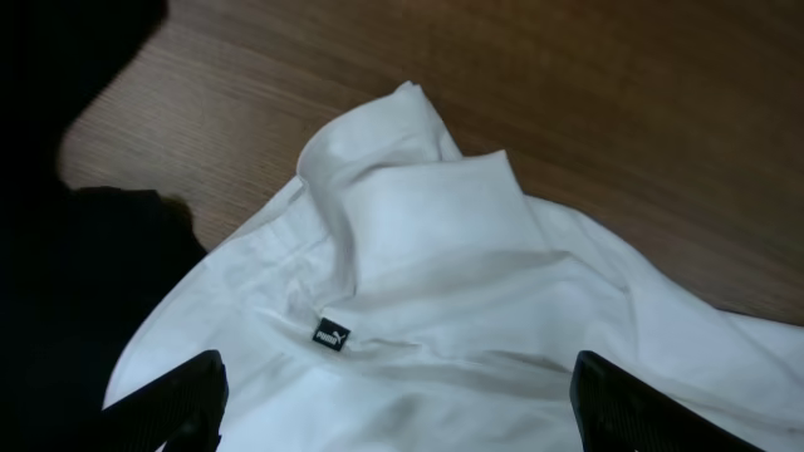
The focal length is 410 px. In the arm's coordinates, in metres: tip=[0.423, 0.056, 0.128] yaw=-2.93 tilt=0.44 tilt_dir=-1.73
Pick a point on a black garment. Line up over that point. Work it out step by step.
Black garment: at (102, 249)
Where the gripper would land: (357, 273)
Error right in the picture ≈ -0.129 m
Error up in the picture ≈ 0.015 m
Picture right, in the arm's axes = (cos(yaw), sin(yaw)) = (cos(-2.93), sin(-2.93)) = (-0.978, -0.210)
Picture up, in the arm's axes = (-sin(yaw), cos(yaw)) = (0.210, -0.978)
Move = error right × picture right + error up × picture up = -0.129 × (-0.978, -0.210) + 0.015 × (0.210, -0.978) = (0.129, 0.012) m
Goal = tip + move = (0.423, 0.056) + (0.129, 0.012) = (0.552, 0.068) m
Distance to move = √(0.129² + 0.012²) = 0.130 m
Lined up before moving (within 0.02 m)? 0.130 ≥ 0.02, so no
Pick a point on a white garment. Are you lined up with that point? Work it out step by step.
White garment: at (475, 281)
Where the gripper would land: (357, 273)
Error right in the picture ≈ 0.074 m
Error up in the picture ≈ -0.008 m
Picture right, in the arm's axes = (cos(yaw), sin(yaw)) = (cos(-2.93), sin(-2.93)) = (-0.978, -0.210)
Picture up, in the arm's axes = (-sin(yaw), cos(yaw)) = (0.210, -0.978)
Move = error right × picture right + error up × picture up = 0.074 × (-0.978, -0.210) + (-0.008) × (0.210, -0.978) = (-0.074, -0.008) m
Goal = tip + move = (0.423, 0.056) + (-0.074, -0.008) = (0.349, 0.048) m
Distance to move = √((-0.074)² + (-0.008)²) = 0.074 m
Lined up (within 0.02 m)? 0.074 ≥ 0.02, so no
